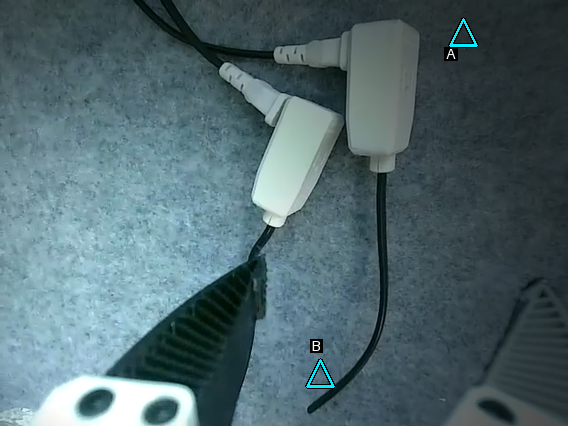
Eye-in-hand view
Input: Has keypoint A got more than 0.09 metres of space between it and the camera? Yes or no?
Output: Yes.
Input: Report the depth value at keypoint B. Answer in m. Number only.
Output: 0.216
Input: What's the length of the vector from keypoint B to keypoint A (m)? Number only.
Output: 0.180
